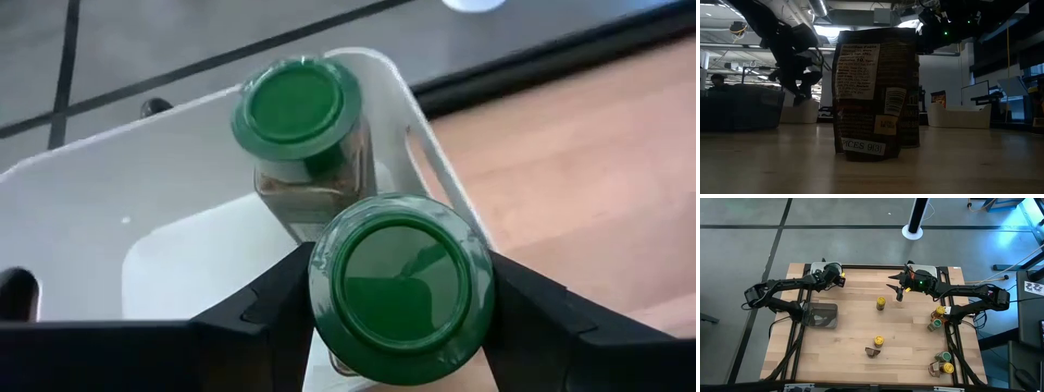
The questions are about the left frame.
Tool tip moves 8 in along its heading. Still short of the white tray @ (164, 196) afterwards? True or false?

False.

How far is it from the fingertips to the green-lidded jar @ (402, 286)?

1.1 in.

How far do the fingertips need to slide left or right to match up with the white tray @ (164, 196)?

4.8 in to the left.

